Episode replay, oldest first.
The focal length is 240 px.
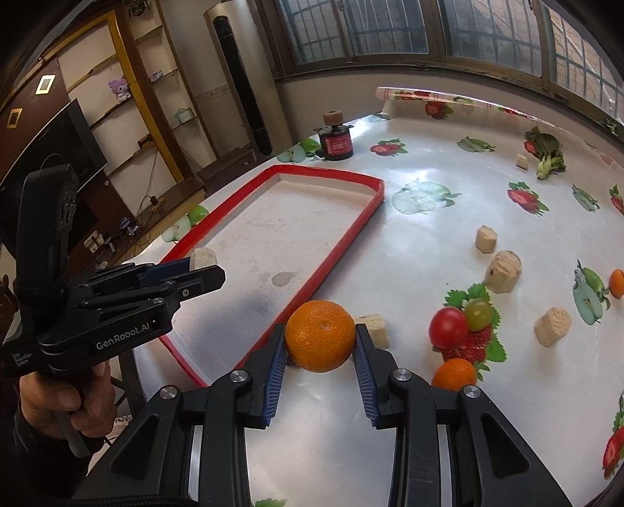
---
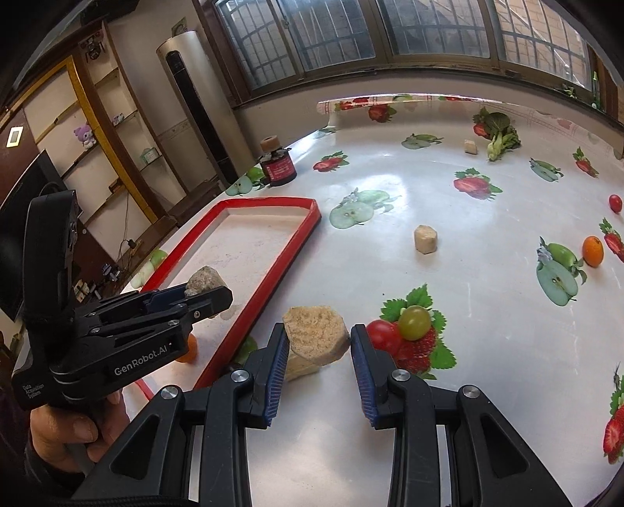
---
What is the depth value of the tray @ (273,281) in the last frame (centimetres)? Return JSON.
{"estimate_cm": 24.1}

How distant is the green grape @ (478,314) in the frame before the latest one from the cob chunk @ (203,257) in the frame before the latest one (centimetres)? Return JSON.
{"estimate_cm": 22.5}

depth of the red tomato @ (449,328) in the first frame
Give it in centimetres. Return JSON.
{"estimate_cm": 15.4}

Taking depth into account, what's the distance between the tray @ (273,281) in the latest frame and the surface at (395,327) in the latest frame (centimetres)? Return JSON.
{"estimate_cm": 13.0}

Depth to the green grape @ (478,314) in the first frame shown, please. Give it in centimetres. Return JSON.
{"estimate_cm": 15.7}

